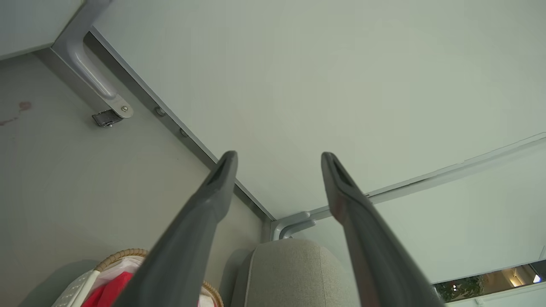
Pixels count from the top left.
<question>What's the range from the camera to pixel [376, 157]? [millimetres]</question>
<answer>I'd say 722 millimetres.</answer>
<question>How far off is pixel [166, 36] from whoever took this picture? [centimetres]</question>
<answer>The camera is 52 centimetres from pixel [166, 36].</answer>
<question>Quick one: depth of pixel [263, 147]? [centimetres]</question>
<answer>Pixel [263, 147] sits about 72 centimetres away.</answer>
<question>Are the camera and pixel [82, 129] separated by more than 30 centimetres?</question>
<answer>yes</answer>
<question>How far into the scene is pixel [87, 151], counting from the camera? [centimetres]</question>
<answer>That's 47 centimetres.</answer>
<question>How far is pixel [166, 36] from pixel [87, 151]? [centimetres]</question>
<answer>About 34 centimetres apart.</answer>
